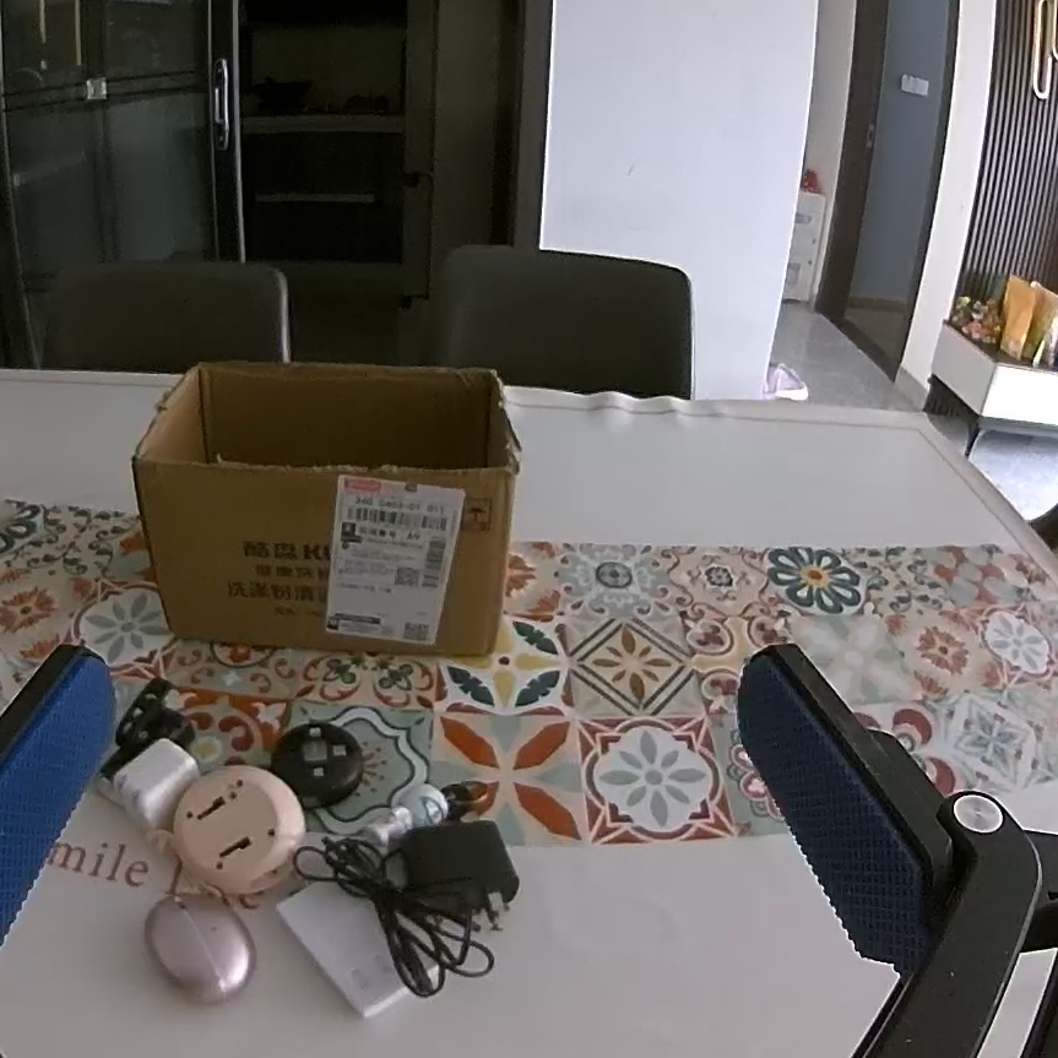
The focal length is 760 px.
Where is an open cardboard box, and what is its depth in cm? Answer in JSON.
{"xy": [330, 505], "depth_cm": 44.2}
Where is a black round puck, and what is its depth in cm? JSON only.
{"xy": [318, 763], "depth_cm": 39.7}
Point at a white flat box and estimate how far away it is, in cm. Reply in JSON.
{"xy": [346, 951], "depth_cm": 30.2}
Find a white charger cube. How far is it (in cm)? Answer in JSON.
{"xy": [152, 779], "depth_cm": 35.7}
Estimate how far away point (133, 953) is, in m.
0.301
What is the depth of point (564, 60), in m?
1.434
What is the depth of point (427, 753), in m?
0.436
